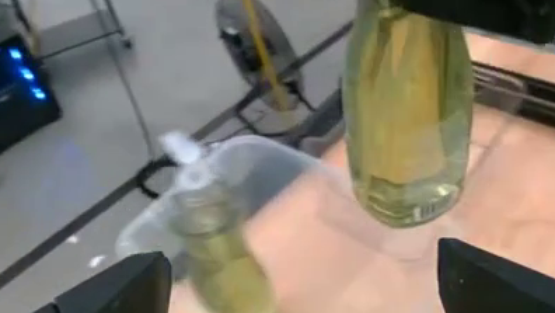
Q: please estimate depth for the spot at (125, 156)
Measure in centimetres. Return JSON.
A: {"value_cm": 213.4}
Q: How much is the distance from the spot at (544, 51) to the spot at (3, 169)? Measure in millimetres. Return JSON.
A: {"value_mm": 2313}
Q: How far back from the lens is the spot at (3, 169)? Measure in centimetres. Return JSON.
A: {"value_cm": 219.6}
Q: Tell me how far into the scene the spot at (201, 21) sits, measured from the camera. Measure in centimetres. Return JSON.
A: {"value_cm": 310.0}
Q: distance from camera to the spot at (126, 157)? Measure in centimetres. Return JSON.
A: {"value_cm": 212.6}
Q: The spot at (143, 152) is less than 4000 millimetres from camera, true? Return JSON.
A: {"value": true}
